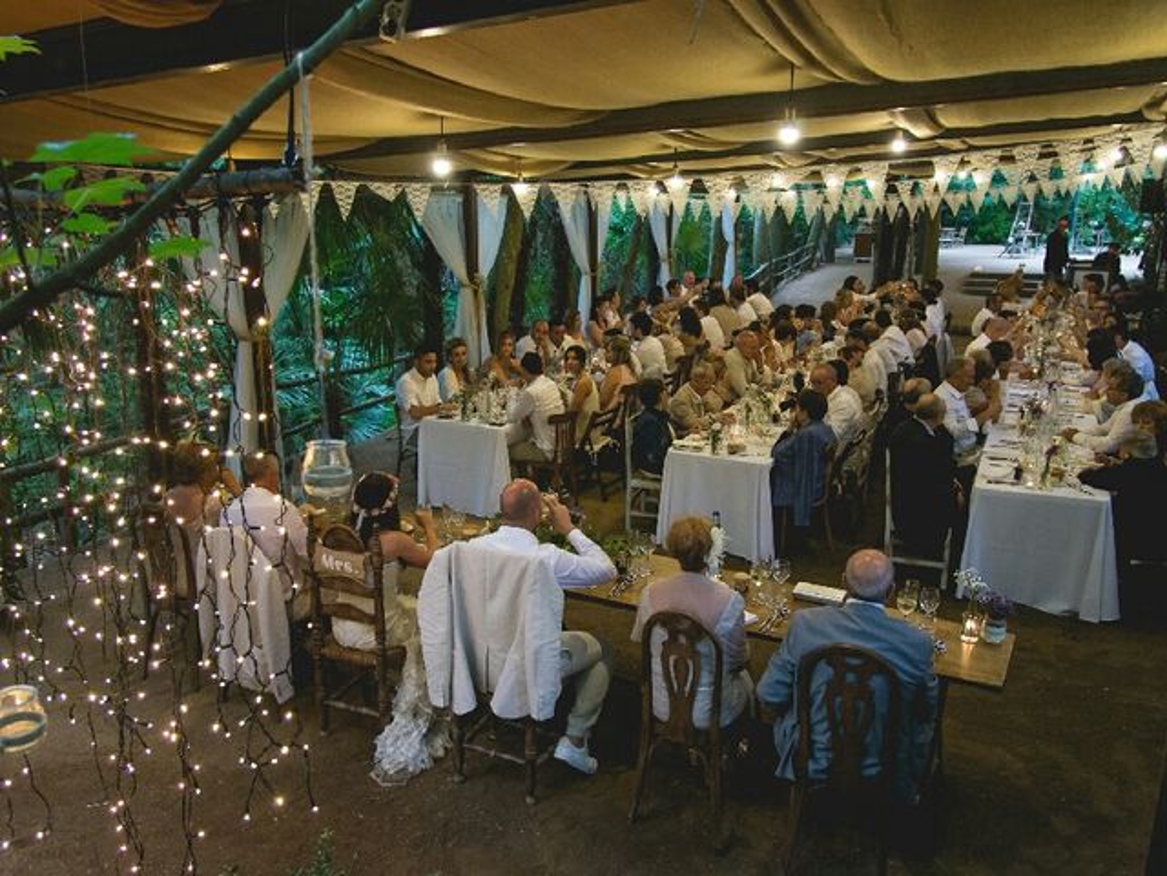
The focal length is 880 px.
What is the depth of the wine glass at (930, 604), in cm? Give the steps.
Opposite edges: (931, 586), (926, 626)
Real span ≈ 17.3 cm
Span in pixels = √((931 − 926)² + (626 − 586)²) = 40 px
Depth = focal length × real span ÷ span in pixels = 880 × 17.3 ÷ 40 = 380.6 cm
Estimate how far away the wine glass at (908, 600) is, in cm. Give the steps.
Opposite edges: (908, 579), (905, 616)
Real span ≈ 16.1 cm
Span in pixels = √((908 − 905)² + (616 − 579)²) = 37 px
Depth = focal length × real span ÷ span in pixels = 880 × 16.1 ÷ 37 = 382.9 cm
